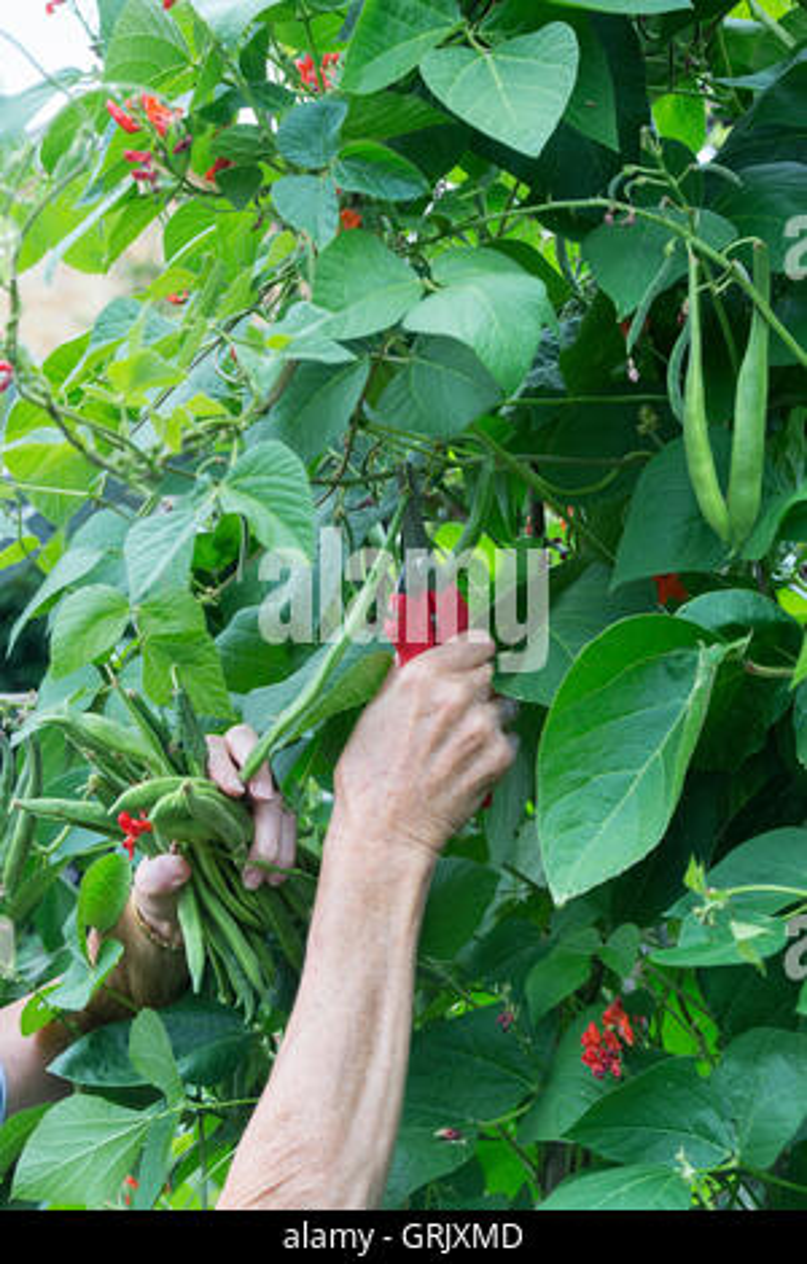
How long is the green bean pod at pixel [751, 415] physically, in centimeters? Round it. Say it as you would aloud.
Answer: Fourteen centimetres.
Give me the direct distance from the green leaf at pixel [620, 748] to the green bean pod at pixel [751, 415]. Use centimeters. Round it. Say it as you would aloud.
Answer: Seventeen centimetres.
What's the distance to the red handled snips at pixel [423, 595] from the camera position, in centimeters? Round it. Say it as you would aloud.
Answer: One hundred nineteen centimetres.
